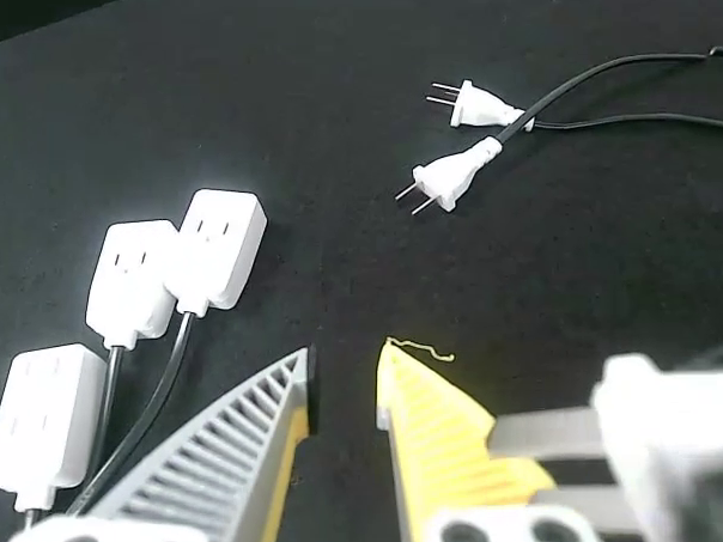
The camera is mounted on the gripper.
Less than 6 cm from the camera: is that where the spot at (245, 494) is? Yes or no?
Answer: No.
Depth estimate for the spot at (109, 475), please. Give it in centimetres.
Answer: 23.1
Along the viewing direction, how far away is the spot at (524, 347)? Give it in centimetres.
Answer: 22.9
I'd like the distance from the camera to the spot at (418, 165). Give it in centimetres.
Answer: 32.0
